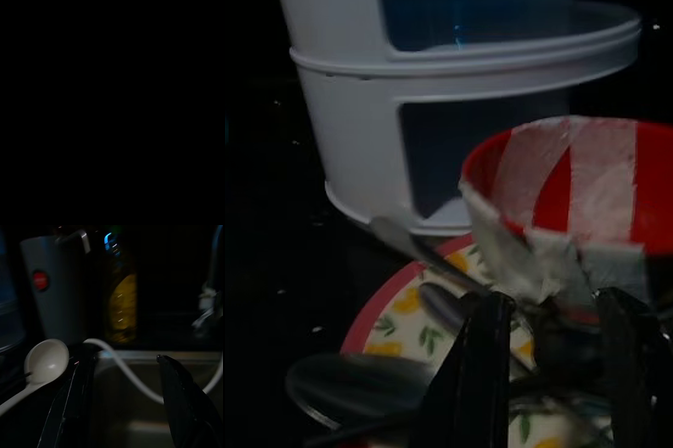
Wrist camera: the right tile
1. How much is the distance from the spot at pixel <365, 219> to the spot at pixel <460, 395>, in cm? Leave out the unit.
26
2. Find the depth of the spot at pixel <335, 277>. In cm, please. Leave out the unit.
30
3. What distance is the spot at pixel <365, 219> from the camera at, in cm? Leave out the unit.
32
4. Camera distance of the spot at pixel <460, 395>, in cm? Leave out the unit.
8
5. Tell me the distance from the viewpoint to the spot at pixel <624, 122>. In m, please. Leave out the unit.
0.24
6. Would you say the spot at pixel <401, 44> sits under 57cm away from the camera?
yes
